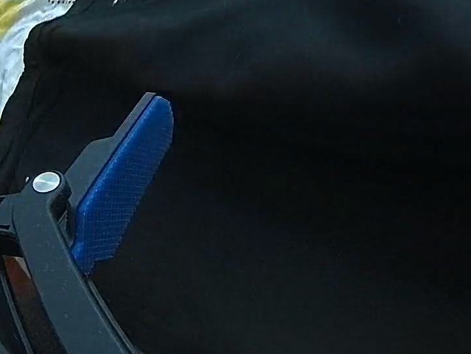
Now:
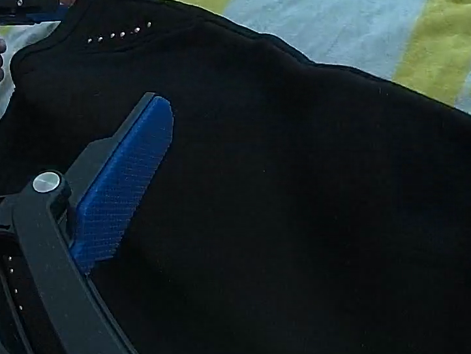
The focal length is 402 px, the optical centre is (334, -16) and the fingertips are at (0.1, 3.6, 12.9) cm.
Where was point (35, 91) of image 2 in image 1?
[65, 47]
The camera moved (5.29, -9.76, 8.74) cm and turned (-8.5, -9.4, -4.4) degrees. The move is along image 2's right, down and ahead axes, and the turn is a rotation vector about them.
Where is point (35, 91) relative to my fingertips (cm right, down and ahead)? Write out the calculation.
In image 1: (65, 47)
Lens distortion: too large to triangulate
Estimated depth ≈ 23.0 cm
Right of the camera ≈ -22.4 cm
Down from the camera ≈ 7.9 cm
Offset = (right, down, depth) - fingertips = (-22.4, 7.9, 23.0) - (0.1, 3.6, 12.9) = (-22.5, 4.3, 10.1) cm
Is that point where the fingertips would close? no
